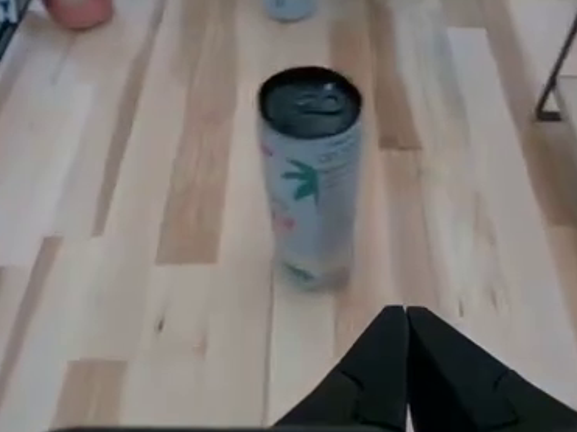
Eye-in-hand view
Does the black-topped can at column 310, row 100 stretch wider than 3 in? True or false? Answer: False
Give me the depth of the pink can at column 64, row 0. In inches, please. A rough figure will do. Answer: 19 in
I'm wondering how far the pink can at column 64, row 0 is from the black-topped can at column 310, row 100. In inches, please. A rough figure will do. Answer: 15 in
